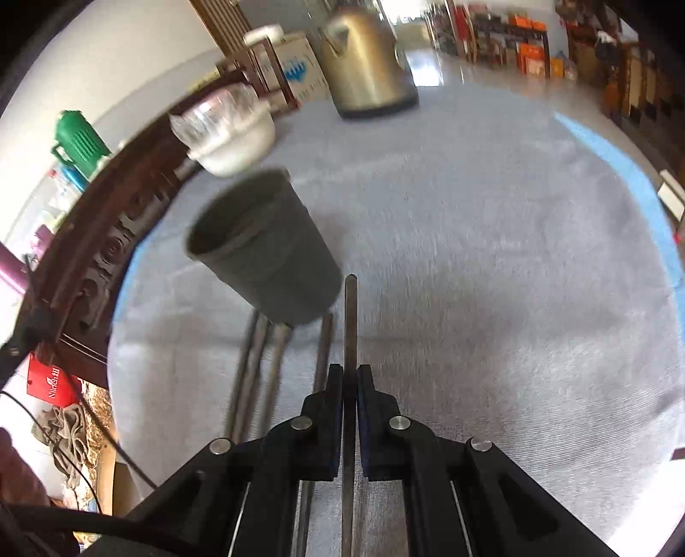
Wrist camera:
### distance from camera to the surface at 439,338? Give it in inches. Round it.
In this image, the depth of the surface at 439,338 is roughly 7 in.

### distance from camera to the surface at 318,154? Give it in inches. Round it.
In this image, the depth of the surface at 318,154 is roughly 13 in.

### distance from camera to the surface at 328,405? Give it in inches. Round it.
In this image, the depth of the surface at 328,405 is roughly 4 in.

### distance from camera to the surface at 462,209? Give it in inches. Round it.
In this image, the depth of the surface at 462,209 is roughly 8 in.

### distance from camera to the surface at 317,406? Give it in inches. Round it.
In this image, the depth of the surface at 317,406 is roughly 4 in.

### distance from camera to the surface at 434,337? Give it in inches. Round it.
In this image, the depth of the surface at 434,337 is roughly 7 in.

